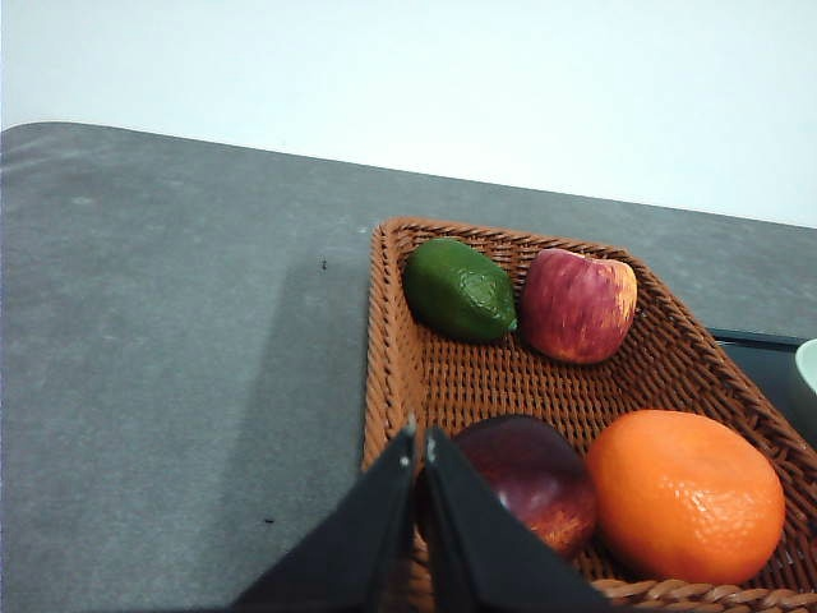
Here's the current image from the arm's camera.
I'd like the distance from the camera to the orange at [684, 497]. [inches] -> 8.5 in
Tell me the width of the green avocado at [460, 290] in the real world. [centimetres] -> 5.7 cm
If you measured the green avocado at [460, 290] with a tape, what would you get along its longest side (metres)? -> 0.083 m
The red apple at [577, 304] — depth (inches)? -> 13.5 in
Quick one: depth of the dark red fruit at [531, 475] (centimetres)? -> 20.8 cm
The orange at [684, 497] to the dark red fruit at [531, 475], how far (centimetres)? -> 5.9 cm
